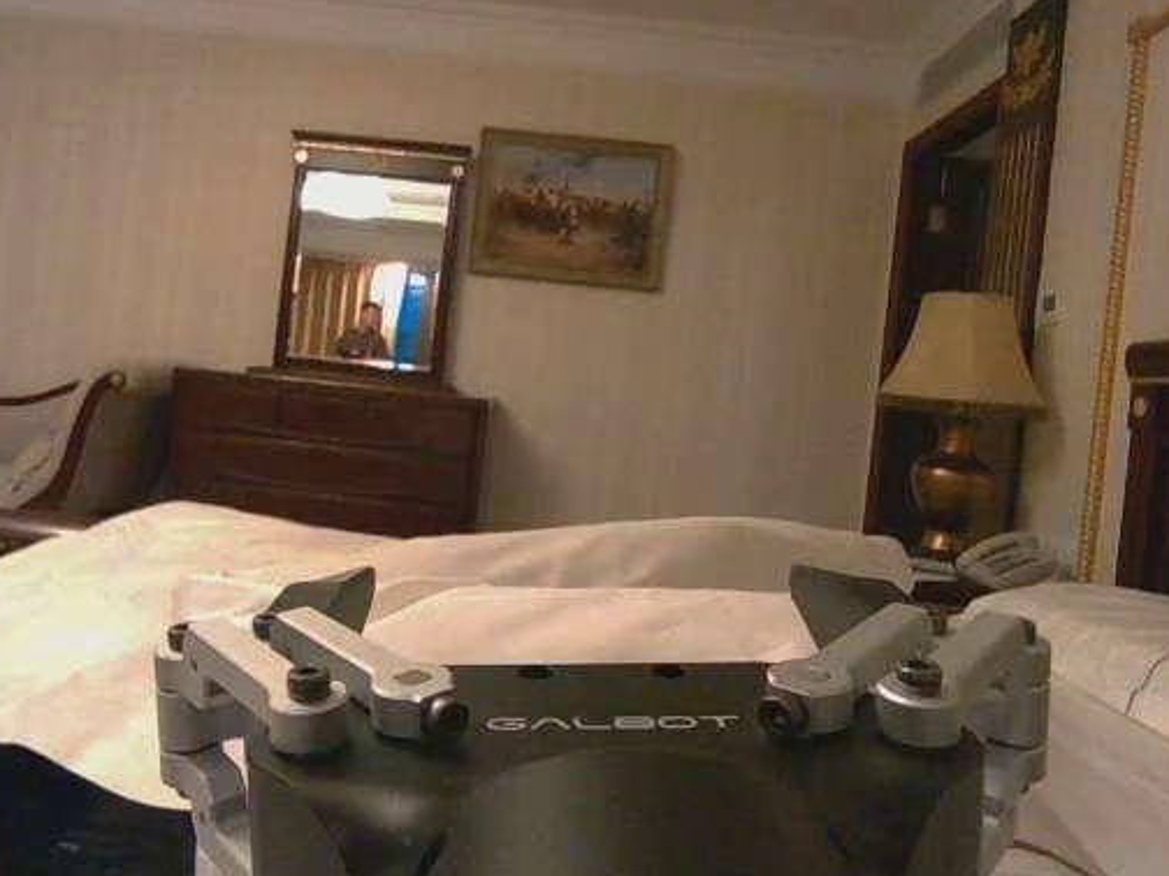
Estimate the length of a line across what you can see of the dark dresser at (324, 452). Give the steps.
Physical size ≈ 108.6 cm
Edge pixels: (173, 439), (478, 467)
Size in pixels = √((478 - 173)² + (467 - 439)²) = 306 px
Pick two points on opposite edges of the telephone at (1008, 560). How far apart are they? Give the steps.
Physical size ≈ 18.9 cm
Edge pixels: (959, 573), (1045, 551)
Size in pixels = √((1045 - 959)² + (573 - 551)²) = 89 px
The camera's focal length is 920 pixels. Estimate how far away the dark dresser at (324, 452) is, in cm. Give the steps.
Depth = focal length × physical size / size in pixels = 920 × 108.6 / 306 = 326.5 cm
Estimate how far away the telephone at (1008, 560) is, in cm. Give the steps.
Depth = focal length × physical size / size in pixels = 920 × 18.9 / 89 = 195.4 cm
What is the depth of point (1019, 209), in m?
2.612
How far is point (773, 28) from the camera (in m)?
3.595
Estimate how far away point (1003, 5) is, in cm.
289.3
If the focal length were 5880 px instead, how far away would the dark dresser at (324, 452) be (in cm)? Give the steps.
Depth = focal length × physical size / size in pixels = 5880 × 108.6 / 306 = 2086.8 cm
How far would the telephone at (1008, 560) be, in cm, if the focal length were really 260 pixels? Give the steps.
Depth = focal length × physical size / size in pixels = 260 × 18.9 / 89 = 55.2 cm
